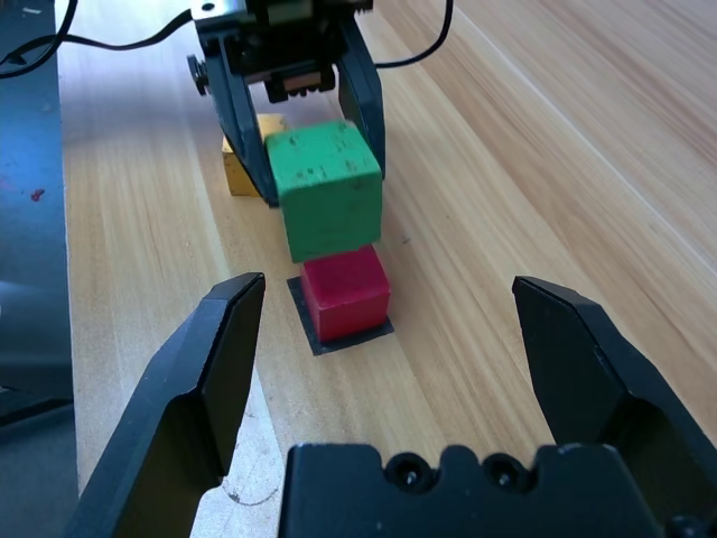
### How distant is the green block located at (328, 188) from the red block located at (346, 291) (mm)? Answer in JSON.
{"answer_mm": 73}

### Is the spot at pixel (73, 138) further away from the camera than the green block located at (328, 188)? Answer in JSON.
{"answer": true}

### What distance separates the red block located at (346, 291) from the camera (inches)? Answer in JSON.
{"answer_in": 9.0}

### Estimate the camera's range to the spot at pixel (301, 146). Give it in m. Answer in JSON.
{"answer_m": 0.182}

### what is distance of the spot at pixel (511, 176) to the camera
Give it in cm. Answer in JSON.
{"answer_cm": 34.2}

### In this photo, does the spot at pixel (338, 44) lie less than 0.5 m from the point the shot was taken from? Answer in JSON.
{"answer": true}

